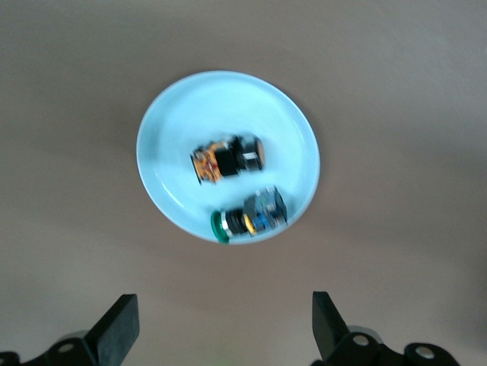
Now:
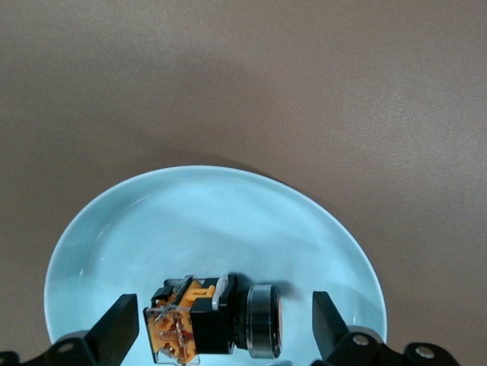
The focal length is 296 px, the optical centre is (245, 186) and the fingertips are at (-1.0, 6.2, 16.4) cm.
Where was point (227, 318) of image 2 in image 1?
[233, 154]
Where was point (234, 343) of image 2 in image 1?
[239, 167]
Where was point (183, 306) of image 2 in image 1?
[210, 151]
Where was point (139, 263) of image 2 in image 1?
[182, 139]
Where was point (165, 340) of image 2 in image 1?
[203, 170]
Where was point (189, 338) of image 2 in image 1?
[215, 167]
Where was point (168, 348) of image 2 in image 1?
[205, 174]
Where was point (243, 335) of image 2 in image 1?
[243, 162]
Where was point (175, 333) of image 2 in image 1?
[208, 165]
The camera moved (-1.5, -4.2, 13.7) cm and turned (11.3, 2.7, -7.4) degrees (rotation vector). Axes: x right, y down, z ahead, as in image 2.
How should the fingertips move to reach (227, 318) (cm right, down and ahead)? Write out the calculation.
Same point in image 1: (233, 154)
Lens distortion: small
With the camera's turn undone = (233, 154) rotated by (-11.3, -2.7, 7.4) degrees = (219, 210)
Disparity in y = 210 - 318 = -108 px
Pixels from centre = 210 - 186 = 24 px
Depth = (focal length * move down - pixels from centre * move ahead) / disparity = (296 * (-4.2) - 24 * 13.7) / (-108) = (-1243.2 - 328.8) / (-108) = -1572 / (-108) = 14.6 cm
Right of the camera = (x - centre x) * depth / focal length = (227 - 245) * 14.6 / 296 = -0.9 cm
Down from the camera = (y - centre y) * depth / focal length = (318 - 186) * 14.6 / 296 = 6.5 cm
From the fingertips = (right, down, depth) - fingertips = (-0.9, 6.5, 14.6) - (-1.0, 6.2, 16.4) = (0.1, 0.3, -1.8) cm
Would closing now pinch that exact spot? yes
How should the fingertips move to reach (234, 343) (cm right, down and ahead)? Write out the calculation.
Same point in image 1: (239, 167)
Lens distortion: small
With the camera's turn undone = (239, 167) rotated by (-11.3, -2.7, 7.4) degrees = (224, 224)
Disparity in y = 224 - 343 = -119 px
Pixels from centre = 224 - 186 = 38 px
Depth = (focal length * move down - pixels from centre * move ahead) / disparity = (296 * (-4.2) - 38 * 13.7) / (-119) = (-1243.2 - 520.6) / (-119) = -1763.8 / (-119) = 14.8 cm
Right of the camera = (x - centre x) * depth / focal length = (234 - 245) * 14.8 / 296 = -0.6 cm
Down from the camera = (y - centre y) * depth / focal length = (343 - 186) * 14.8 / 296 = 7.8 cm
From the fingertips = (right, down, depth) - fingertips = (-0.6, 7.8, 14.8) - (-1.0, 6.2, 16.4) = (0.4, 1.6, -1.6) cm
Would closing now pinch that exact spot? maybe
